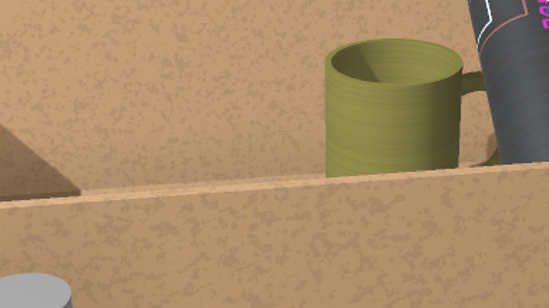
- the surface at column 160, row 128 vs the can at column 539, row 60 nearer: the can at column 539, row 60
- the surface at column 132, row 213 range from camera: 403 mm
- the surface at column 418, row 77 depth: 619 mm
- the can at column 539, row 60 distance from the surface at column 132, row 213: 225 mm
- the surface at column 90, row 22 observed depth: 640 mm
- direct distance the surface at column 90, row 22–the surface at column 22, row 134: 72 mm
